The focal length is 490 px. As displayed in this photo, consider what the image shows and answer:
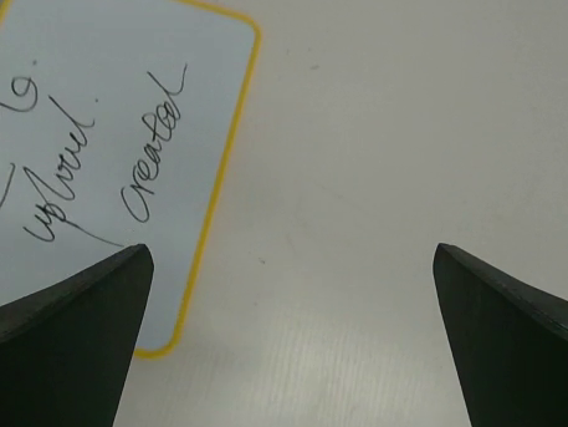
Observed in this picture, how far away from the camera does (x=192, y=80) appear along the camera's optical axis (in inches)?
16.50

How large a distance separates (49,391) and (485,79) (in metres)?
0.477

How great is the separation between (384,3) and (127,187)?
0.991 feet

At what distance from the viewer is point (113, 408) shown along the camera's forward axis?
0.406 ft

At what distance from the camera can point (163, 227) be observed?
38.7 cm

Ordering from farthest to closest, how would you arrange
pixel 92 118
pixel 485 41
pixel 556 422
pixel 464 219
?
pixel 485 41, pixel 464 219, pixel 92 118, pixel 556 422

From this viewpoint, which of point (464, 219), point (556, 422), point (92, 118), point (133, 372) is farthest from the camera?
point (464, 219)

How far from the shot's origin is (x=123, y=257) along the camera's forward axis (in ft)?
0.440

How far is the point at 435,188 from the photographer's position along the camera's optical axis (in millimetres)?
434

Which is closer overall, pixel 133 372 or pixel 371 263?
pixel 133 372

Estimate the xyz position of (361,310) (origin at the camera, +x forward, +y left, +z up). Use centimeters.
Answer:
(39.8, -6.3, -7.9)

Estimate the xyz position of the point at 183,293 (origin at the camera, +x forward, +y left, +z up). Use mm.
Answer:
(379, 77, -61)

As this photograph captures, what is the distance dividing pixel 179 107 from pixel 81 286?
324 millimetres

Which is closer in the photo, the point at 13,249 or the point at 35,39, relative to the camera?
the point at 13,249

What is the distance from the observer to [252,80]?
1.409ft

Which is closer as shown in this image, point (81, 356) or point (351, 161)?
point (81, 356)

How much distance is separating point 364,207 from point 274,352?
142mm

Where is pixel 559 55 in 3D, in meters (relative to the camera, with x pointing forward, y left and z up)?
(0.491, -0.287, 0.164)

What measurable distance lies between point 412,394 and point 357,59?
29.6 cm

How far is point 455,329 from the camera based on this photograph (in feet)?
0.435

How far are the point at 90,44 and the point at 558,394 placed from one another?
42.9cm

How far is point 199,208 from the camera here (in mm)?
395

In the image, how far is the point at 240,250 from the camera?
0.393 m
